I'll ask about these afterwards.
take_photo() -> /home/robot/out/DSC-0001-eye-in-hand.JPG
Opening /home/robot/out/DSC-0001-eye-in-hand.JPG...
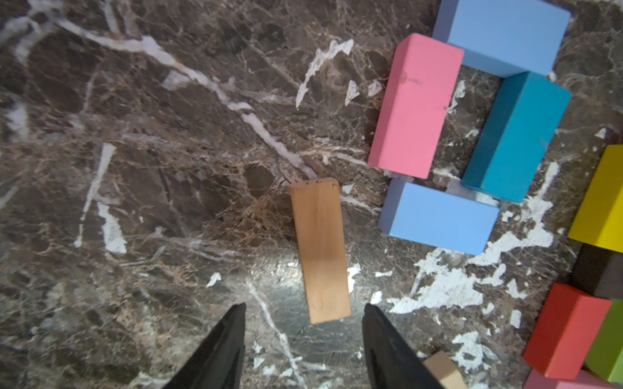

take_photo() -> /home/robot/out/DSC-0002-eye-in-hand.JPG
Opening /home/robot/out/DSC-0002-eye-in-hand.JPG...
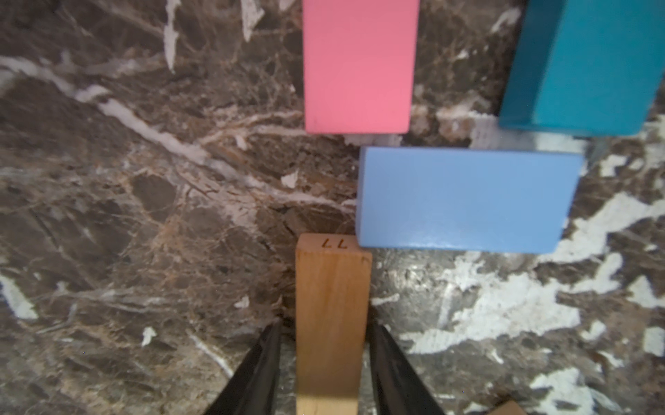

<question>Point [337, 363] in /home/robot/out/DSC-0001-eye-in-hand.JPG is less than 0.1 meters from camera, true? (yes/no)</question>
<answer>No</answer>
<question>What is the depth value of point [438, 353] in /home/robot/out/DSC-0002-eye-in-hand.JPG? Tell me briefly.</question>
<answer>Looks like 0.099 meters.</answer>
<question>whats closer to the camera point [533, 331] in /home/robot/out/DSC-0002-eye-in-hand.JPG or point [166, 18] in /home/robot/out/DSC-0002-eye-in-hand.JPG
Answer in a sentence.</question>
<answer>The closer one is point [166, 18] in /home/robot/out/DSC-0002-eye-in-hand.JPG.</answer>
